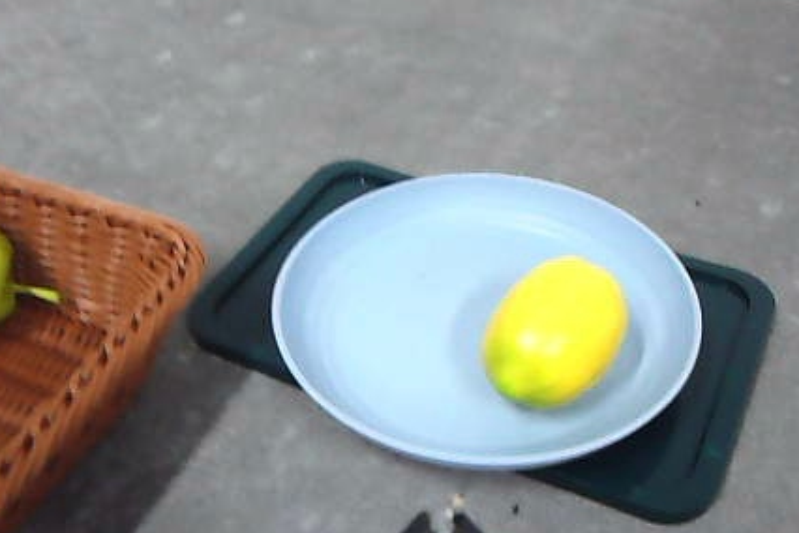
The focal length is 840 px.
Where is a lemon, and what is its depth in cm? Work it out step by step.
Position in the image: (557, 327)
Edge pixels: (512, 398), (600, 267)
Apparent span = √((600 − 512)² + (398 − 267)²) = 158 px
True span ≈ 7.1 cm
Depth = focal length × true span / apparent span = 840 × 7.1 / 158 = 37.7 cm
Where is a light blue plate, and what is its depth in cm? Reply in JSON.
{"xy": [391, 289], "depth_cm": 43.2}
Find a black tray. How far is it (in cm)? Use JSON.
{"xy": [661, 475], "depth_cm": 36.2}
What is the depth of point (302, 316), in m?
0.40
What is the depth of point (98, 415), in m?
0.35
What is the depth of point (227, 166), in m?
0.52
